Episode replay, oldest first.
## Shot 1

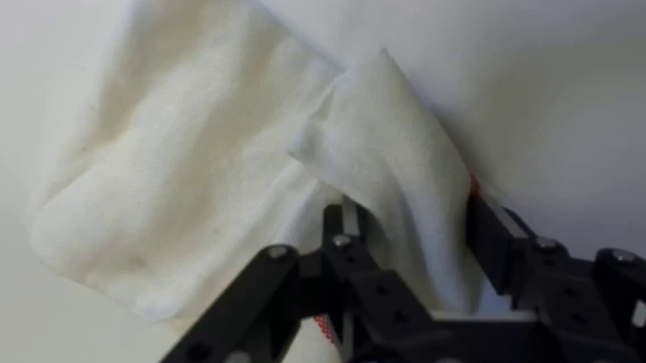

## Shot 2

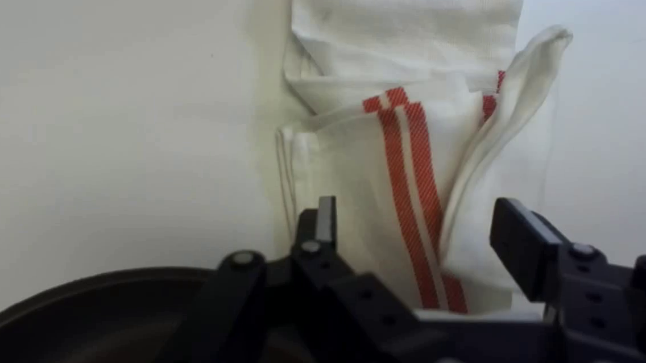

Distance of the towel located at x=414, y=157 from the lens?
Somewhere near 237 mm.
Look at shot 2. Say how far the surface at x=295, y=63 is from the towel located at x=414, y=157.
About 101 mm apart.
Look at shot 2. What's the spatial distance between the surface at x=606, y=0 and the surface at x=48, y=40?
I get 382 mm.
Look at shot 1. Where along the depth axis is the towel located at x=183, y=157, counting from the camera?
Somewhere near 177 mm.
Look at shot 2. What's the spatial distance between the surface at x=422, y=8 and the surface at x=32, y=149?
Just about 268 mm.
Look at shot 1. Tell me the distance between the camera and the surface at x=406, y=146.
Roughly 146 mm.
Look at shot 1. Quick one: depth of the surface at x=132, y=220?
Maybe 186 mm.
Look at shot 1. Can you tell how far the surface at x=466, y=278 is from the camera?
It's roughly 159 mm from the lens.
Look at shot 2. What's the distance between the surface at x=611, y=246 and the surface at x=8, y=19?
roughly 425 mm
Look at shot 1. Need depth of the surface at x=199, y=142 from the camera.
The camera is 174 mm from the surface at x=199, y=142.
